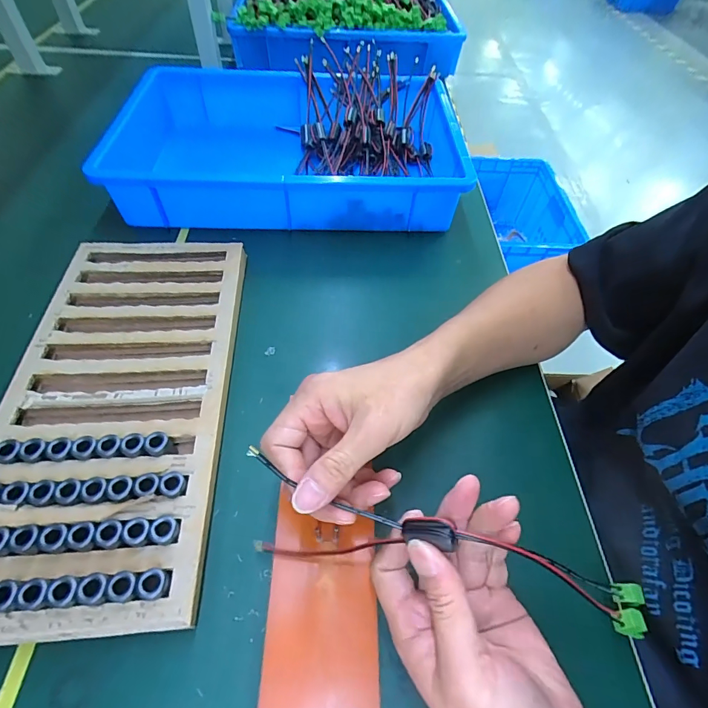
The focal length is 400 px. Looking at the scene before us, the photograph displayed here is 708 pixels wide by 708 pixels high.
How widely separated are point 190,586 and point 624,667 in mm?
279

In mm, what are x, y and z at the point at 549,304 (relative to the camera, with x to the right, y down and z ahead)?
(176, -45, 361)

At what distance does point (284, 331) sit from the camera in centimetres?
41.2

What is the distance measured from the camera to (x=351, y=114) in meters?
0.564

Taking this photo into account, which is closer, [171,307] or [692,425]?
[692,425]

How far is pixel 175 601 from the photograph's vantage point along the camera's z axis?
25.4 centimetres

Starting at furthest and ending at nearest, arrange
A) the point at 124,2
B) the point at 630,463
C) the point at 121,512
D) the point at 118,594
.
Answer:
the point at 124,2 → the point at 630,463 → the point at 121,512 → the point at 118,594

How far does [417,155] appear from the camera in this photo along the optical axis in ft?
1.885

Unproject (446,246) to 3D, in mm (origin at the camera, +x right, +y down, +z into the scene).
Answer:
(113, -131, 486)

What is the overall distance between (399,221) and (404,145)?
156 millimetres

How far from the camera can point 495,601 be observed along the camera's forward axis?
0.244 m

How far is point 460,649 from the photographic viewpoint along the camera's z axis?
0.664 ft

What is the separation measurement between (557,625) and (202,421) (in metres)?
0.292

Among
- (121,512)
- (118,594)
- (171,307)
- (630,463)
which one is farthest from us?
(171,307)

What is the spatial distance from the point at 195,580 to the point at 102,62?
0.846m

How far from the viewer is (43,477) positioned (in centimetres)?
28.9

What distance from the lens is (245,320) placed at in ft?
1.323

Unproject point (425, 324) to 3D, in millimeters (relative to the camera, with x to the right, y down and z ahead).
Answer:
(79, -33, 443)

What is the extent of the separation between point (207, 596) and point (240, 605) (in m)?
0.024

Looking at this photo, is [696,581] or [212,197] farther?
[212,197]

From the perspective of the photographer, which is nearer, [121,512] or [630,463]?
[121,512]

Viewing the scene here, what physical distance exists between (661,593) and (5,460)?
0.473m

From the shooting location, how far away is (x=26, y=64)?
2.146 ft
